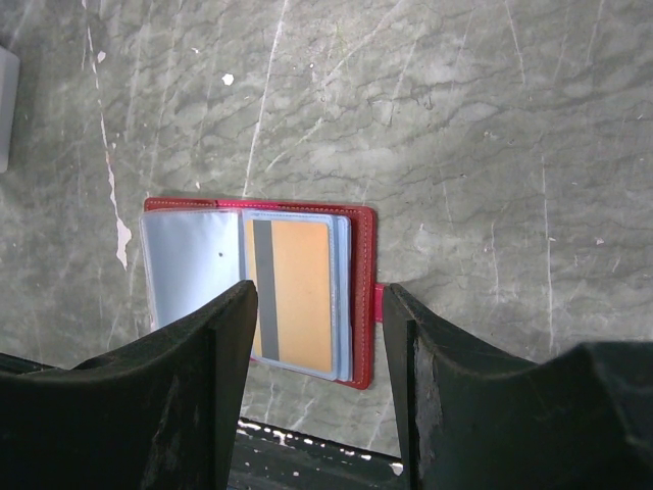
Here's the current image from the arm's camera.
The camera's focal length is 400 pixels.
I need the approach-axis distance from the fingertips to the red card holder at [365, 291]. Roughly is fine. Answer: The fingertips would draw even with the red card holder at [365, 291] after a forward move of 3 centimeters.
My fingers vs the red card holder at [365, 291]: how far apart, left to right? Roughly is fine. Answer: The TCP must translate sideways to align with the red card holder at [365, 291], by 2 centimeters to the right.
